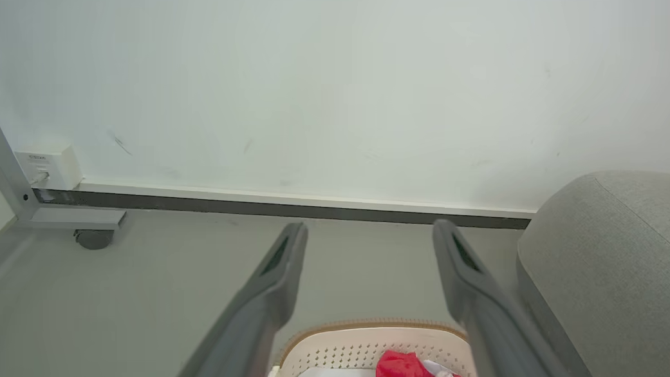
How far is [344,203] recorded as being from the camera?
0.809m

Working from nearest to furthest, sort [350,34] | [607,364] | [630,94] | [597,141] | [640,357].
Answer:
[640,357] → [607,364] → [350,34] → [630,94] → [597,141]

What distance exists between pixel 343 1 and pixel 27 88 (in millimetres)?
630

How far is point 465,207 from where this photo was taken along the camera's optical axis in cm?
84.7

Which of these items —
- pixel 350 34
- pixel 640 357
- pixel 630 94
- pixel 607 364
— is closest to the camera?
pixel 640 357

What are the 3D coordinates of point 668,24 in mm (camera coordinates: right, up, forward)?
(696, 347, 581)

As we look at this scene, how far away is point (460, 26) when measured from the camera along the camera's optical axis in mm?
595

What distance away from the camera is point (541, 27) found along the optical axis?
1.946 feet

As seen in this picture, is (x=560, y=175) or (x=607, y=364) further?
(x=560, y=175)

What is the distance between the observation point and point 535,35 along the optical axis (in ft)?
1.976

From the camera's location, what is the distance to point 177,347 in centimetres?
53.4

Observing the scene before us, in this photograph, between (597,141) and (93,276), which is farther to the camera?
(597,141)

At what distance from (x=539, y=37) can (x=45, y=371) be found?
104.7cm

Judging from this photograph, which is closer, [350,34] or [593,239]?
[593,239]

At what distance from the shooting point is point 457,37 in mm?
606

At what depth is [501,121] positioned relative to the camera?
704 millimetres

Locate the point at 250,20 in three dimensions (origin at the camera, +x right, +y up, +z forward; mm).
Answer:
(-149, 301, 588)

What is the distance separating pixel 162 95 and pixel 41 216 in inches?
13.33

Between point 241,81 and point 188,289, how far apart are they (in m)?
0.423

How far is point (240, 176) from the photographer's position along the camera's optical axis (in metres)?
0.771

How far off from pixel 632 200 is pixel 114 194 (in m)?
1.037

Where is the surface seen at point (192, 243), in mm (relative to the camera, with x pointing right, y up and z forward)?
(-319, -125, 727)

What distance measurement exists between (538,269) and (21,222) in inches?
39.80
